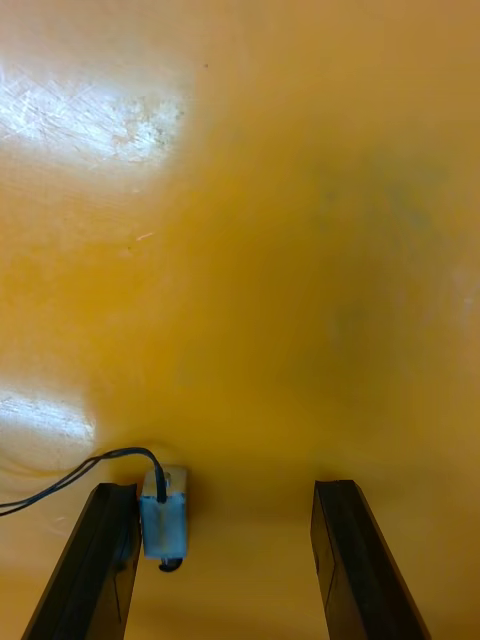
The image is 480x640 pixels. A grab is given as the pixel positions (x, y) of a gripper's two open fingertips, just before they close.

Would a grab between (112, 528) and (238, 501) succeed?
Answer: Yes

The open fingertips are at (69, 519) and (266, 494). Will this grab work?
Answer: Yes

